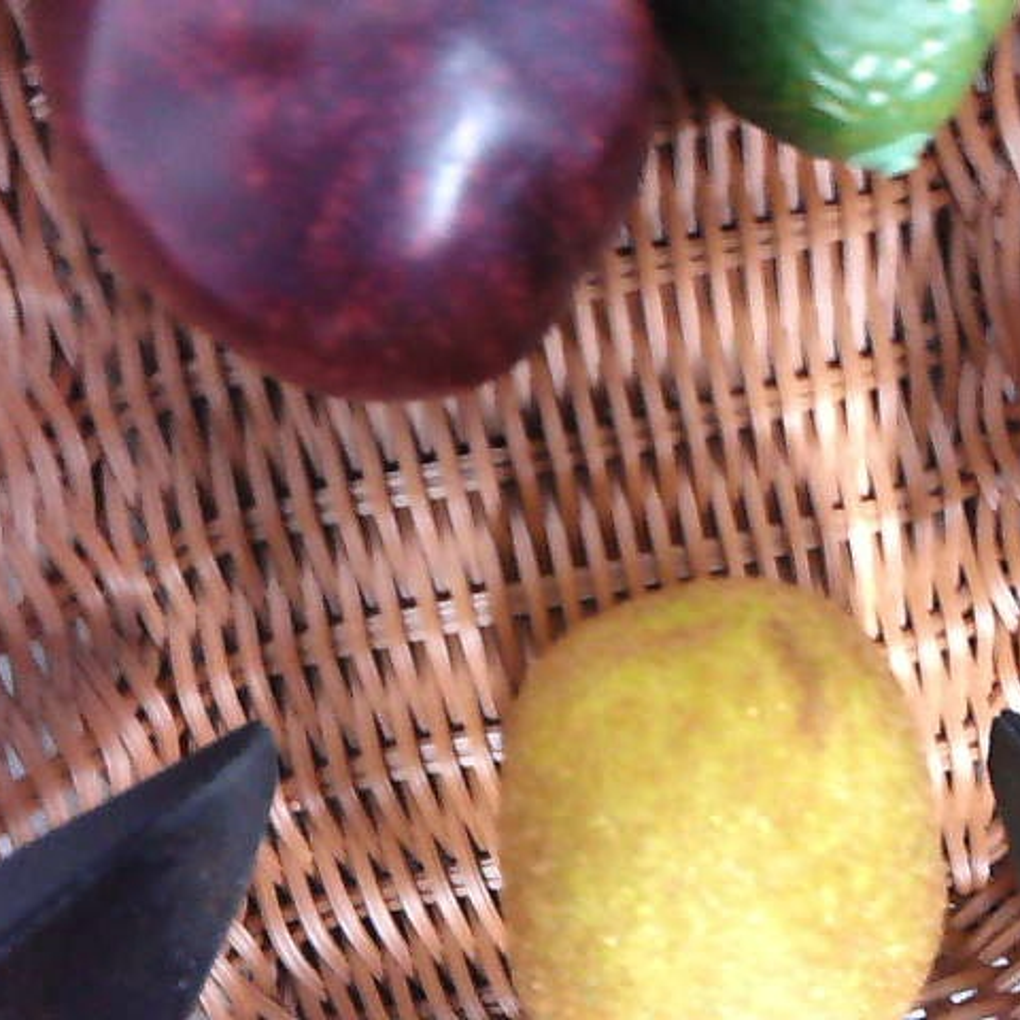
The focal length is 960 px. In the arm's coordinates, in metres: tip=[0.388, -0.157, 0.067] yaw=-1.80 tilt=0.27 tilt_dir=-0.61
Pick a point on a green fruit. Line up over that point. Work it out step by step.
Green fruit: pixel (844, 64)
Spot straight below the gripper: (644, 742)
Error right in the image ≈ 0.022 m
Error up in the image ≈ 0.079 m
Image right, in the arm's axes = (cos(yaw), sin(yaw)) = (cos(-1.80), sin(-1.80)) = (-0.227, -0.974)
Image up, in the arm's axes = (-sin(yaw), cos(yaw)) = (0.974, -0.227)
Move = error right × image right + error up × image up = 0.022 × (-0.227, -0.974) + 0.079 × (0.974, -0.227) = (0.072, -0.039) m
New position = tip + move = (0.388, -0.157) + (0.072, -0.039) = (0.460, -0.196) m
Distance to move = √(0.072² + (-0.039)²) = 0.082 m
Already lined up (within 0.02 m)? 0.082 ≥ 0.02, so no
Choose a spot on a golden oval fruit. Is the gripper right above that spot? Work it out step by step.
Golden oval fruit: pixel (717, 819)
Spot straight below the gripper: (644, 742)
Error right in the image ≈ 0.007 m
Error up in the image ≈ -0.004 m
Image right, in the arm's axes = (cos(yaw), sin(yaw)) = (cos(-1.80), sin(-1.80)) = (-0.227, -0.974)
Image up, in the arm's axes = (-sin(yaw), cos(yaw)) = (0.974, -0.227)
Move = error right × image right + error up × image up = 0.007 × (-0.227, -0.974) + (-0.004) × (0.974, -0.227) = (-0.005, -0.006) m
New position = tip + move = (0.388, -0.157) + (-0.005, -0.006) = (0.383, -0.163) m
Distance to move = √((-0.005)² + (-0.006)²) = 0.008 m
Lined up (within 0.02 m)? 0.008 < 0.02, so yes
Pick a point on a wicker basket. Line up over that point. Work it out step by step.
Wicker basket: pixel (791, 426)
Spot straight below the gripper: (644, 742)
Error right in the image ≈ 0.027 m
Error up in the image ≈ 0.039 m
Image right, in the arm's axes = (cos(yaw), sin(yaw)) = (cos(-1.80), sin(-1.80)) = (-0.227, -0.974)
Image up, in the arm's axes = (-sin(yaw), cos(yaw)) = (0.974, -0.227)
Move = error right × image right + error up × image up = 0.027 × (-0.227, -0.974) + 0.039 × (0.974, -0.227) = (0.032, -0.035) m
New position = tip + move = (0.388, -0.157) + (0.032, -0.035) = (0.420, -0.192) m
Distance to move = √(0.032² + (-0.035)²) = 0.047 m
Already lined up (within 0.02 m)? 0.047 ≥ 0.02, so no
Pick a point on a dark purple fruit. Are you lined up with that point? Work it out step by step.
Dark purple fruit: pixel (345, 171)
Spot straight below the gripper: (644, 742)
Error right in the image ≈ -0.028 m
Error up in the image ≈ 0.062 m
Image right, in the arm's axes = (cos(yaw), sin(yaw)) = (cos(-1.80), sin(-1.80)) = (-0.227, -0.974)
Image up, in the arm's axes = (-sin(yaw), cos(yaw)) = (0.974, -0.227)
Move = error right × image right + error up × image up = -0.028 × (-0.227, -0.974) + 0.062 × (0.974, -0.227) = (0.067, 0.013) m
New position = tip + move = (0.388, -0.157) + (0.067, 0.013) = (0.455, -0.144) m
Distance to move = √(0.067² + 0.013²) = 0.068 m
Lined up (within 0.02 m)? 0.068 ≥ 0.02, so no
